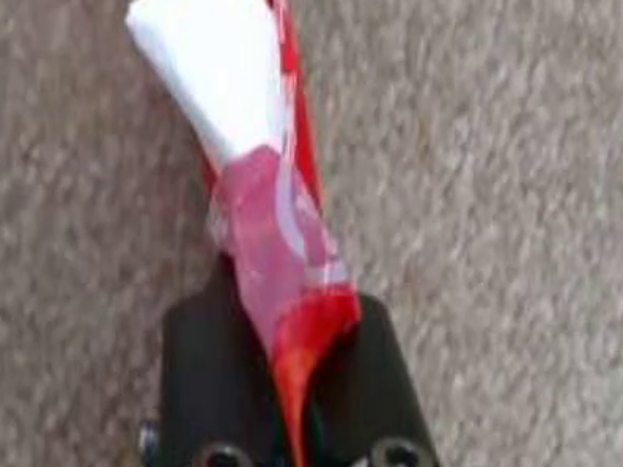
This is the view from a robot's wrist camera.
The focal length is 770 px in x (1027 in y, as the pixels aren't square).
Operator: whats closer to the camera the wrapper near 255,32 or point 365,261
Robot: the wrapper near 255,32
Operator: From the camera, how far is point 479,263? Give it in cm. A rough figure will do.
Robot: 18 centimetres
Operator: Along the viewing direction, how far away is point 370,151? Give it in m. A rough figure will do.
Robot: 0.17 metres
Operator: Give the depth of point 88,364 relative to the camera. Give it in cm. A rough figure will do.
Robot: 14 centimetres
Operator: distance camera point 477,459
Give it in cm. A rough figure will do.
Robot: 17 centimetres
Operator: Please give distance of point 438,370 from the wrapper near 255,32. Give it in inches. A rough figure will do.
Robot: 3 inches
